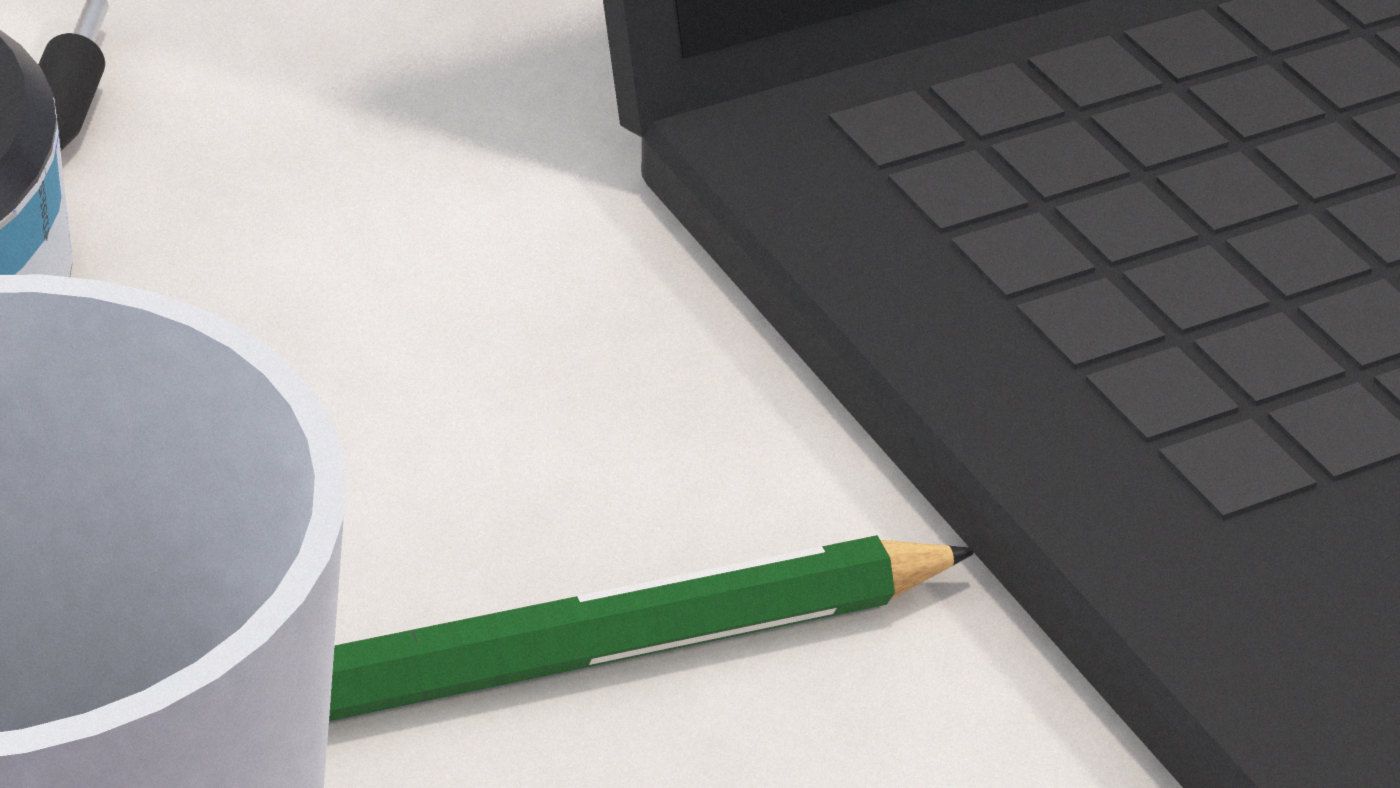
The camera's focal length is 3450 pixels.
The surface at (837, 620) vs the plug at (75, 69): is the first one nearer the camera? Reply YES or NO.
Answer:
YES
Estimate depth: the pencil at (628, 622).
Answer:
About 467 mm
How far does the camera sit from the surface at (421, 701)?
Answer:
About 464 mm
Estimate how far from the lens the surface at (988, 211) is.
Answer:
About 536 mm
